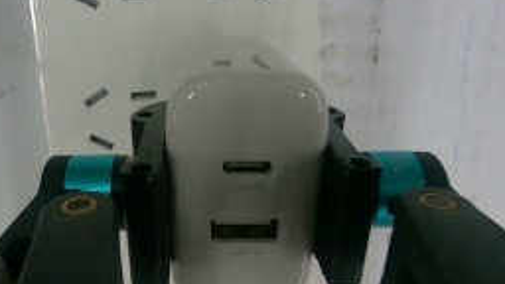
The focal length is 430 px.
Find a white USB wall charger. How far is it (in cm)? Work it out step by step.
Pixel: (247, 107)
Opposite edges: (172, 172), (320, 172)
Span in pixels = 320 - 172 = 148 px
Physical span ≈ 3.1 cm
Depth = focal length * physical span / span in pixels = 430 * 3.1 / 148 = 9.0 cm
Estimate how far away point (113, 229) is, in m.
0.069
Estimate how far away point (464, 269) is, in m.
0.059
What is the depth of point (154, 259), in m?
0.084
